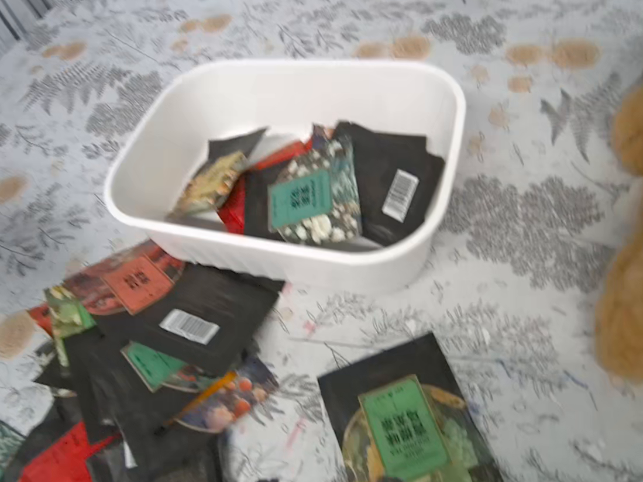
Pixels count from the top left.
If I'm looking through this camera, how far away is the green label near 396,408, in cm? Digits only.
23.3

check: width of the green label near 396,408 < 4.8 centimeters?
Yes.

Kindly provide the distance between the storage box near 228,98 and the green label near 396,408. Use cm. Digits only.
28.8

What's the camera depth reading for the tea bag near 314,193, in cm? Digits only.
28.0

